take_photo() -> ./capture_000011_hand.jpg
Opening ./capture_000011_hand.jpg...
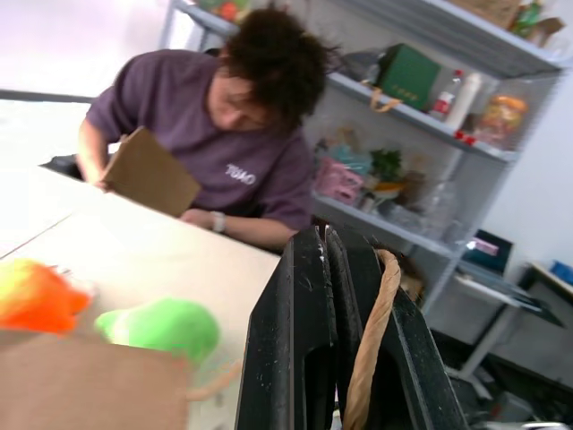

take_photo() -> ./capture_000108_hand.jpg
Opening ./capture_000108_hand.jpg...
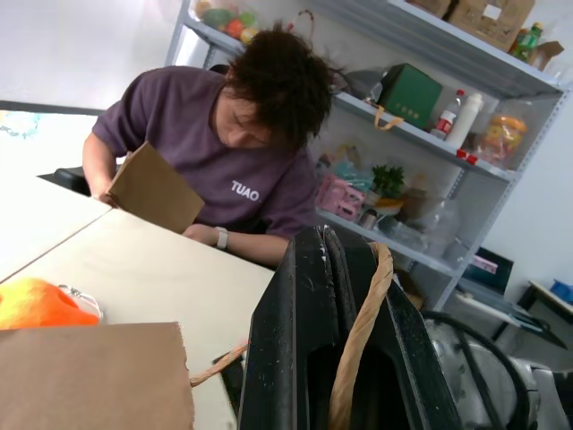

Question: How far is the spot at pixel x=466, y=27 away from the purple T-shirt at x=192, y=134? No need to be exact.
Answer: 45in

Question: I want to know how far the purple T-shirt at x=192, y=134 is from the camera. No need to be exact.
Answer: 34in

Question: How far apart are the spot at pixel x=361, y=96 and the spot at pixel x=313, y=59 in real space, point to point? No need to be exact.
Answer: 34in

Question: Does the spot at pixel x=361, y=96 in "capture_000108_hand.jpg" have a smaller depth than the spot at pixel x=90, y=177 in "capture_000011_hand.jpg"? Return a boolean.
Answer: False

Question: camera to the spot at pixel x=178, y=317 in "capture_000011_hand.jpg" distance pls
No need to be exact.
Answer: 12in

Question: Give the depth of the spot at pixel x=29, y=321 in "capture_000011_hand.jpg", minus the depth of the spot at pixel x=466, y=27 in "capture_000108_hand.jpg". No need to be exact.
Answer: -42in

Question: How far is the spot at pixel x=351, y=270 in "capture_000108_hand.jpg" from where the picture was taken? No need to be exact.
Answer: 3in

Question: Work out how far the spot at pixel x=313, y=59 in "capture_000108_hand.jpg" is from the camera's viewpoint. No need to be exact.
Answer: 28in

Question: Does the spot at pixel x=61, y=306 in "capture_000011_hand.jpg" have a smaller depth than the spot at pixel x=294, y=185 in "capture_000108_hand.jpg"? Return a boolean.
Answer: True

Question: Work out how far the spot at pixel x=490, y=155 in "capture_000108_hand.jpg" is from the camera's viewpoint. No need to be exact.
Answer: 58in

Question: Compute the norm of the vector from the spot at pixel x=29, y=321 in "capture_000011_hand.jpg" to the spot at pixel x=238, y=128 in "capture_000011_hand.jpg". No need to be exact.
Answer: 25in

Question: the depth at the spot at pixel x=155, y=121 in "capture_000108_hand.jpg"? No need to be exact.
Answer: 33in

